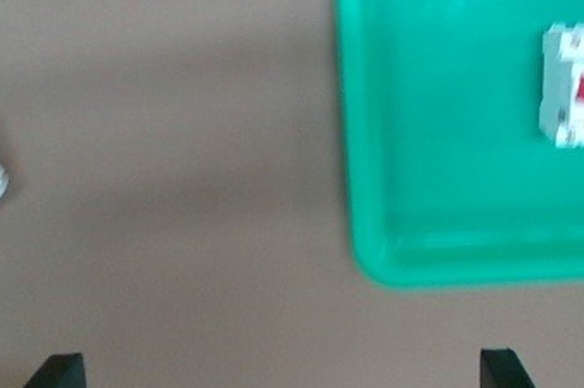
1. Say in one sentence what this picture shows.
It shows a gripper's view of a plain brownish-grey surface with part of a green tray on it, holding a white object with a red part.
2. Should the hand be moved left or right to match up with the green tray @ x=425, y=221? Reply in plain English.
Hmm, right.
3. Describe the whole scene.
A green tray with a rounded corner sits on a plain brownish-grey surface, and a small white object with a red part lies in it, cut off by the right edge of the photo. A bit of something whitish shows at the left edge. Two dark gripper tips poke in at the bottom.
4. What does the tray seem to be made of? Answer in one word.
Plastic
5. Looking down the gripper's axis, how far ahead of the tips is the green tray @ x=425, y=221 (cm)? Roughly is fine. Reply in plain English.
I'd say 35 centimeters.
